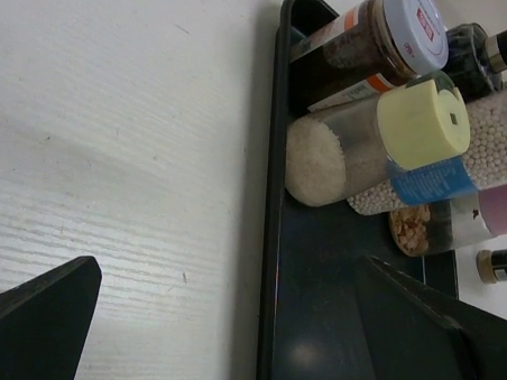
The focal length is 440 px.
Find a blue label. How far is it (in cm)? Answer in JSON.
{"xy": [442, 181], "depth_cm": 28.8}
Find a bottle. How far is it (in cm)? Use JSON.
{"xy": [387, 43], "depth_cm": 26.3}
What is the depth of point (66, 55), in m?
0.208
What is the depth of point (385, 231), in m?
0.376
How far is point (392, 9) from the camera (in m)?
0.258
